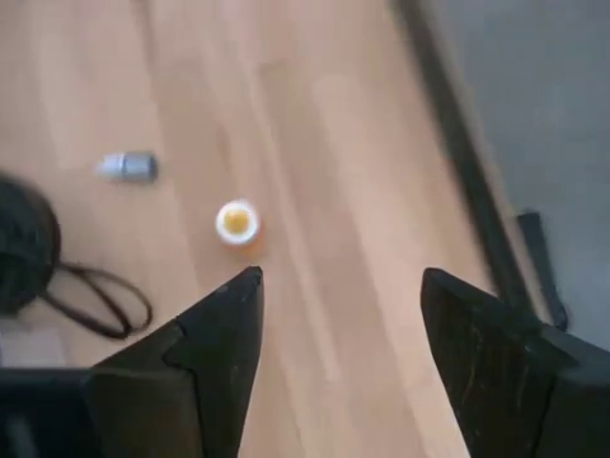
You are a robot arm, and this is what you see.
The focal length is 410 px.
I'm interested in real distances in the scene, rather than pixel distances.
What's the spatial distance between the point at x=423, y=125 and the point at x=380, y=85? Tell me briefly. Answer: Roughly 5.4 centimeters in a straight line.
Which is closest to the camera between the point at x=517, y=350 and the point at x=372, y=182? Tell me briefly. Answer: It's the point at x=517, y=350.
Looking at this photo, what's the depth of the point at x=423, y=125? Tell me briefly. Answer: It's about 38.0 centimeters away.
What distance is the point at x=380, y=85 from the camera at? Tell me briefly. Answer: Close to 38.4 centimeters.
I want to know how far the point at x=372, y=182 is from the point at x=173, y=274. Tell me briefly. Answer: I'd say 18.9 centimeters.
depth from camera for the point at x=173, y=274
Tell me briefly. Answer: I'd say 34.3 centimeters.
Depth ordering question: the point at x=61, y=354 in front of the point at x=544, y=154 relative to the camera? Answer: Yes.
